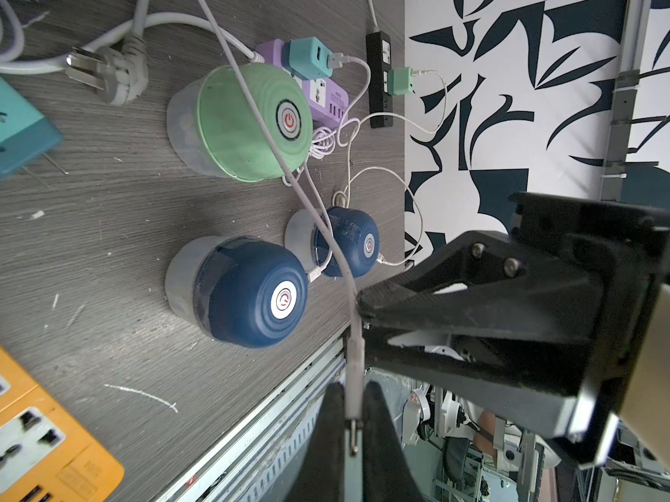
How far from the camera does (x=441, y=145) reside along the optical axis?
745 millimetres

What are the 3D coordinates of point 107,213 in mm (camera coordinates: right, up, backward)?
(-176, 27, -227)

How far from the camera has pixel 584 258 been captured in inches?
4.02

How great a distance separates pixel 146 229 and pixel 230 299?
10.5 centimetres

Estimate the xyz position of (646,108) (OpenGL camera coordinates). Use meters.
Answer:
(0.612, 0.261, -0.510)

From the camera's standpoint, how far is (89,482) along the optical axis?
21.2cm

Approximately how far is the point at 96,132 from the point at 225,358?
234mm

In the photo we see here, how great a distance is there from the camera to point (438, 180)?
0.769 meters

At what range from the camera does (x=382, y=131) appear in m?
0.606

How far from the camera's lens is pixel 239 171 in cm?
23.7

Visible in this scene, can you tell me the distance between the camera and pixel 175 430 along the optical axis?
0.292 m

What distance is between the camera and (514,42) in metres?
0.605

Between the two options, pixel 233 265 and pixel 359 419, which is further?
pixel 233 265

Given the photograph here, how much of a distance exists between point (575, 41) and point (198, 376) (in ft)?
2.869

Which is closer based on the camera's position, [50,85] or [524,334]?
[524,334]

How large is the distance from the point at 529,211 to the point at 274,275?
6.91 inches

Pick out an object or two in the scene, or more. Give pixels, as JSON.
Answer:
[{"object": "white charging cable", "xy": [354, 356]}]

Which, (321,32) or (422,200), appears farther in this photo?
(422,200)
